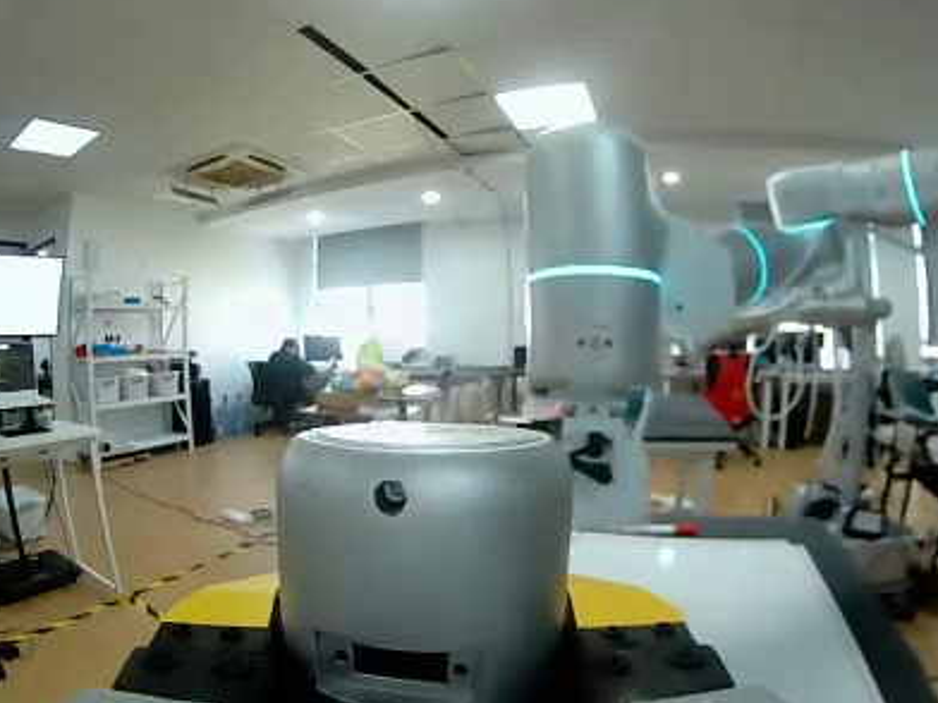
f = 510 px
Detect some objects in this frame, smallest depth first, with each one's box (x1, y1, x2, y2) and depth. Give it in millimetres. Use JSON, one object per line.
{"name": "square ceiling light", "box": [10, 117, 98, 158], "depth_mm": 2542}
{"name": "square ceiling light", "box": [495, 81, 596, 132], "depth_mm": 3009}
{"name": "ceiling air conditioner", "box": [184, 143, 294, 191], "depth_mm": 3868}
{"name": "black monitor", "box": [304, 335, 342, 363], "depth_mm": 5736}

